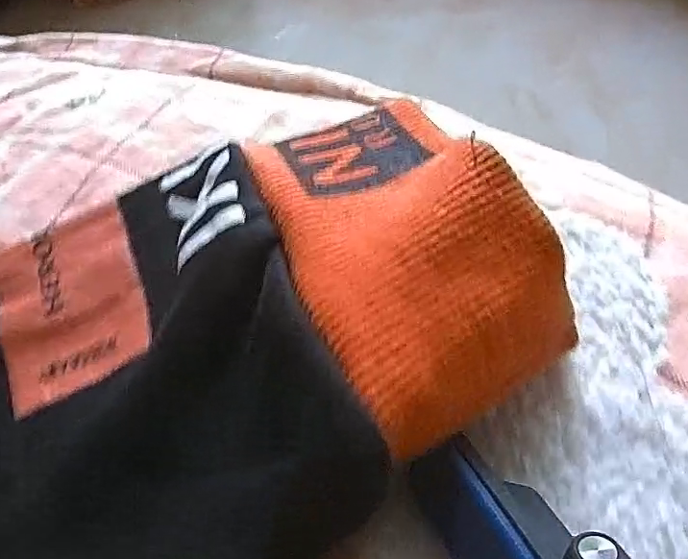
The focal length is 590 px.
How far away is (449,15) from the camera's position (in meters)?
0.915

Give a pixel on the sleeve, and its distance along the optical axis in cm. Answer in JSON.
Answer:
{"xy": [84, 428], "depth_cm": 10.0}

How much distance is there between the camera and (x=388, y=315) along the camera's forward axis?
0.290ft

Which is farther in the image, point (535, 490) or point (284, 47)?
point (284, 47)

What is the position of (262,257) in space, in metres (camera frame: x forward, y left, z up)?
(0.101, 0.014, 0.004)

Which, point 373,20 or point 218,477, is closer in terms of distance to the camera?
point 218,477

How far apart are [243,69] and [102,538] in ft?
0.445

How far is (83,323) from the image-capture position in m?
0.119

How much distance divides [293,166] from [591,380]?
0.232 ft

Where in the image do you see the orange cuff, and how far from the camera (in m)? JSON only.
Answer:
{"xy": [430, 294], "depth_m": 0.089}

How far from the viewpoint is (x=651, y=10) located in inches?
34.41

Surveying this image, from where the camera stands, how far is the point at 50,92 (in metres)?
0.175

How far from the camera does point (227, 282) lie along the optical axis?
3.99 inches

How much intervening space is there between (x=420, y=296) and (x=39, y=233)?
0.102 meters

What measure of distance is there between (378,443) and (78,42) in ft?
0.619

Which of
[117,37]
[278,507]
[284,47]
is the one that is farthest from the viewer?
[284,47]

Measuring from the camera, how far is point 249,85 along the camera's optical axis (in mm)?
168

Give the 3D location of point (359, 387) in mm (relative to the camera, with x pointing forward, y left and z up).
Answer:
(85, -3, -16)

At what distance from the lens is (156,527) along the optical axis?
3.52 inches
